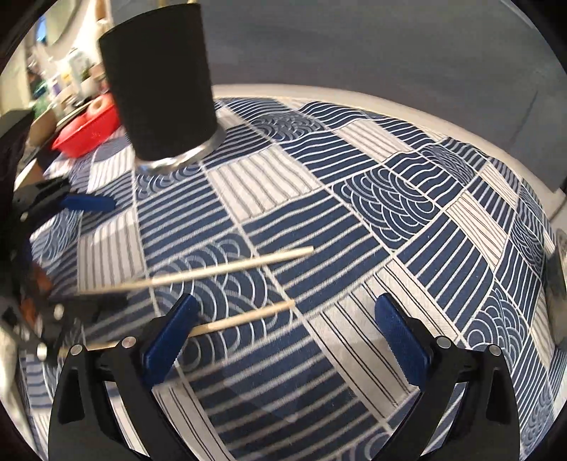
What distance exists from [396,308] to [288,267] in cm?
6.6

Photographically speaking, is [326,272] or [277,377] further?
[326,272]

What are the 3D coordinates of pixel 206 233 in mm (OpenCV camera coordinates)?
(-53, -2, 146)

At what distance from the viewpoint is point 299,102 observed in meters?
0.280

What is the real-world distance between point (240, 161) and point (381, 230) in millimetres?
136

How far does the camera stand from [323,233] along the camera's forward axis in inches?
5.65

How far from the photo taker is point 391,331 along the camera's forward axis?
0.287 ft

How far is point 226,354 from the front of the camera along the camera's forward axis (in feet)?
0.328

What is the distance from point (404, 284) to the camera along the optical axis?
0.120m

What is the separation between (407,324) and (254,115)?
10.97 inches

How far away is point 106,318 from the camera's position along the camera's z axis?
10.5cm

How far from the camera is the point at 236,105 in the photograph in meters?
0.282

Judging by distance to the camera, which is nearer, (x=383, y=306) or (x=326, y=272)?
(x=383, y=306)

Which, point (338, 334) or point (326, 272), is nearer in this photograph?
point (338, 334)

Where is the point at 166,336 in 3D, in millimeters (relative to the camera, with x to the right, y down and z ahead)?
(-48, 41, 74)

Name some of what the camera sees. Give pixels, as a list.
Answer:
- red basket [88,131]

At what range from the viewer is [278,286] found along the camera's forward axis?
0.402 ft

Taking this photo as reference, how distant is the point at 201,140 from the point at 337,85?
264 millimetres
